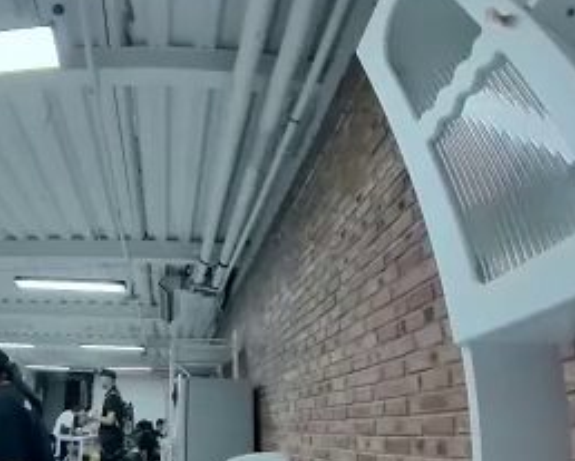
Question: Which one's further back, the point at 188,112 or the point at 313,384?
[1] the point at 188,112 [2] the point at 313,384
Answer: 1

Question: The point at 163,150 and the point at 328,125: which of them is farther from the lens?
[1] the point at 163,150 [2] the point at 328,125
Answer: 1

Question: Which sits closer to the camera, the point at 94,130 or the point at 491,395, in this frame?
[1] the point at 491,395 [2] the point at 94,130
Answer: 1

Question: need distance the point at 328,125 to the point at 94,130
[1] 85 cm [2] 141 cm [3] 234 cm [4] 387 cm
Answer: 2

